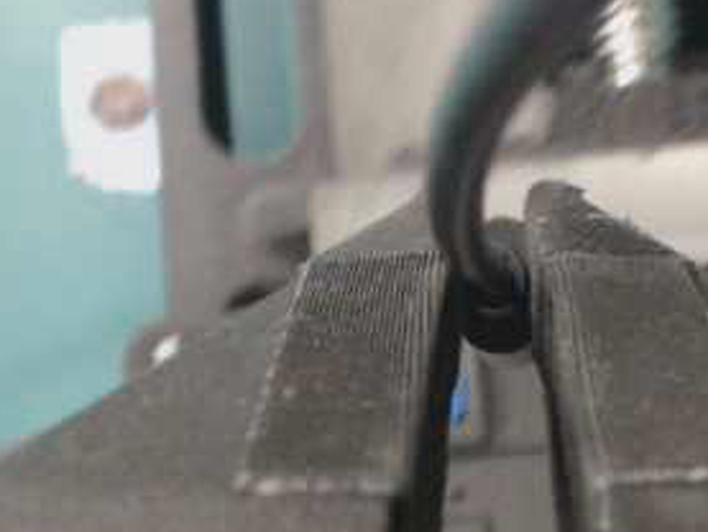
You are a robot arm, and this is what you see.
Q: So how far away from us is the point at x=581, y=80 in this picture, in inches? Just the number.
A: 10.2
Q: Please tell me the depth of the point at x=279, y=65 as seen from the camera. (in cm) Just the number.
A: 29.1
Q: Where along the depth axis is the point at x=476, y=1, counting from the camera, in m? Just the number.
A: 0.260
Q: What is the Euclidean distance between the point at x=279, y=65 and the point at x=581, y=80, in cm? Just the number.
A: 5.8
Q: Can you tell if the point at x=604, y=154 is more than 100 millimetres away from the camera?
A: yep
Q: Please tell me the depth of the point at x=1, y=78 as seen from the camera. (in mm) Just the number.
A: 295
